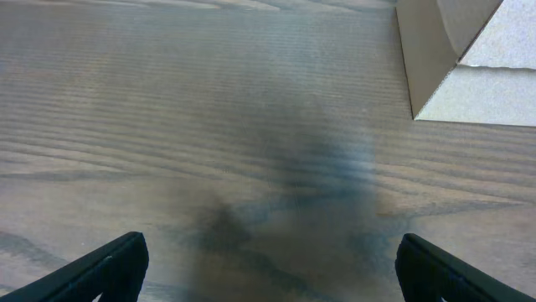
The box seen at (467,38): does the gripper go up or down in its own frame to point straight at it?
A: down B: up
B: up
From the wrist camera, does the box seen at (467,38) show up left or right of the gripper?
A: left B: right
B: right
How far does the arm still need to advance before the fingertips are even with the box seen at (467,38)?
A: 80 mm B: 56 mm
A: 80 mm
